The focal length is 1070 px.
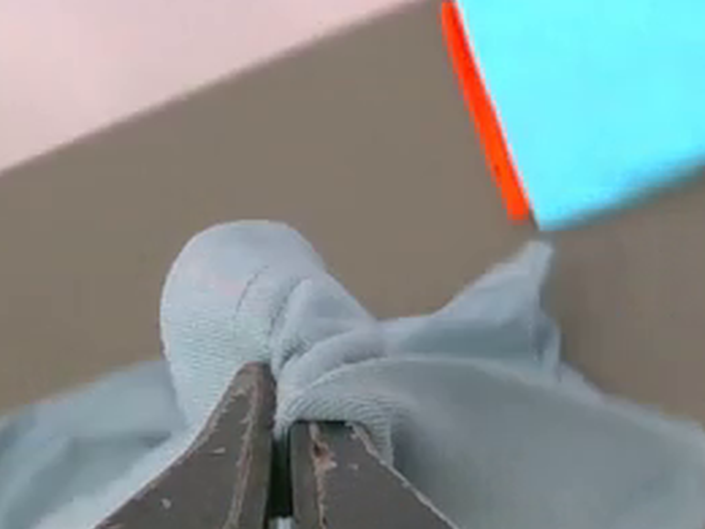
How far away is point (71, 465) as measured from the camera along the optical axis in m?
0.64

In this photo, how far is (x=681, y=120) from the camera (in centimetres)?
59.1

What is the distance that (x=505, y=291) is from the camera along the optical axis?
1.957 ft

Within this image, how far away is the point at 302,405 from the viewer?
0.12m

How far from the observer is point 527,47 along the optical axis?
648 mm

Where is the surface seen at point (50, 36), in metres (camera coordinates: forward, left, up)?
(0.704, 0.204, 0.153)

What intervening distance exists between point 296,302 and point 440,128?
0.55 meters

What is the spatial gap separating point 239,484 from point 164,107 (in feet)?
2.29

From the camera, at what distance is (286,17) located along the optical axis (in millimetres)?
733

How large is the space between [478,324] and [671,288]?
10.5 centimetres

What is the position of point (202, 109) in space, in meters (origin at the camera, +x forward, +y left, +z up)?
(0.758, 0.108, 0.111)

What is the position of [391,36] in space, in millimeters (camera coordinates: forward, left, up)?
(732, -27, 157)

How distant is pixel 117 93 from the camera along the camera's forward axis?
0.76 metres

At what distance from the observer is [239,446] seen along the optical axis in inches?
4.32

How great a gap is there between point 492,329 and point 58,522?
0.27 m

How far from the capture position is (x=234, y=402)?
0.12 m
